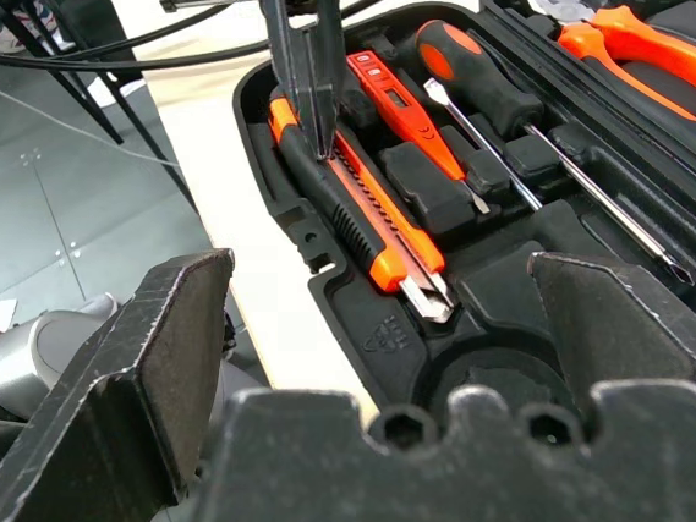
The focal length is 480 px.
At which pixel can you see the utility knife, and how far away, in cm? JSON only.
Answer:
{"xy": [363, 203], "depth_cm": 19.8}

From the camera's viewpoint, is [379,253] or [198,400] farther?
[379,253]

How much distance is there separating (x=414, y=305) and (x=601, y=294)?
3.96 inches

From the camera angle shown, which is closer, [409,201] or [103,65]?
[409,201]

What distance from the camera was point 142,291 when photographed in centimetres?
7.3

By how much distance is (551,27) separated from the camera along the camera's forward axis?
247mm

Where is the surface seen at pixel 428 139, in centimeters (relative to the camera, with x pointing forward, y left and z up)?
(21.9, -3.7, 5.5)

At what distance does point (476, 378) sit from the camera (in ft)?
0.533

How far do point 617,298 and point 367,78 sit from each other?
201 millimetres

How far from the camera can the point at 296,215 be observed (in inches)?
8.03

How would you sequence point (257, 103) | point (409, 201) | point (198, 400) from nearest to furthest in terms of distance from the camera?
point (198, 400), point (409, 201), point (257, 103)

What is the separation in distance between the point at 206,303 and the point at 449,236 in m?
0.131

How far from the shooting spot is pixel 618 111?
0.205m

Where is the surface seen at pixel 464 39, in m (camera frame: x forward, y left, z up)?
(0.243, -0.059, 0.112)

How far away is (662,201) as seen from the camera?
185 mm

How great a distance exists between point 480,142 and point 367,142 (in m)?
0.056

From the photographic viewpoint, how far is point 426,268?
18.2cm

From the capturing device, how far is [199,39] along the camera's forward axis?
1.073 ft
